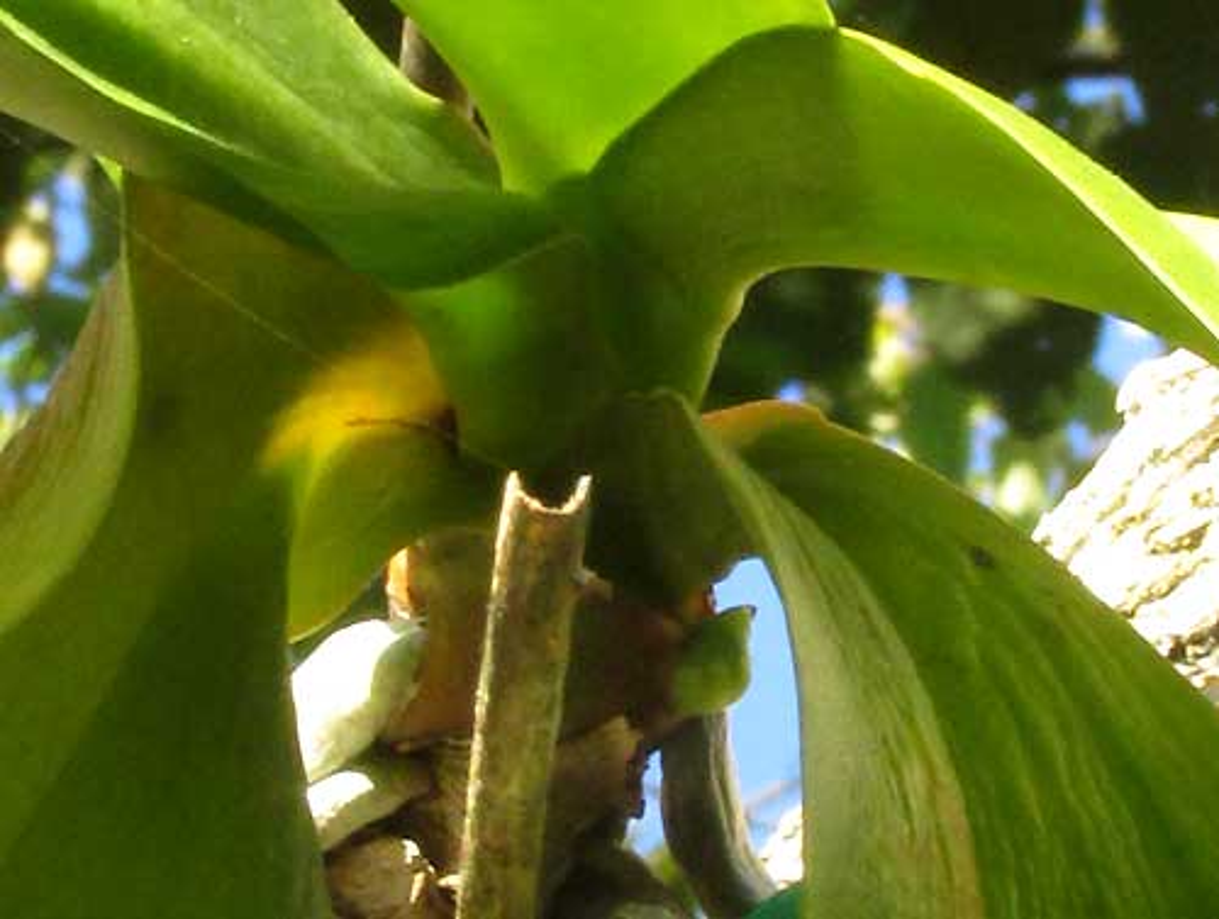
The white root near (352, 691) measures 1.2 centimetres across.
